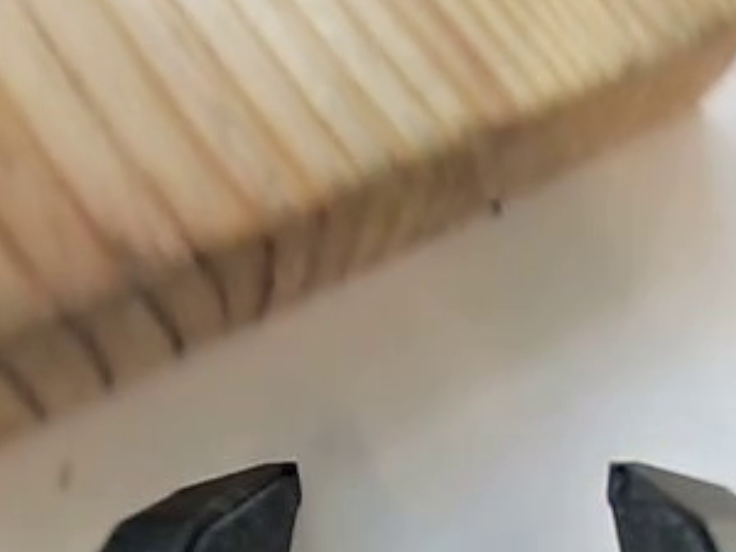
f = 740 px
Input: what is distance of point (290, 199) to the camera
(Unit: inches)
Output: Around 4.0 inches.
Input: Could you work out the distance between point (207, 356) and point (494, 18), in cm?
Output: Close to 6.9 centimeters.
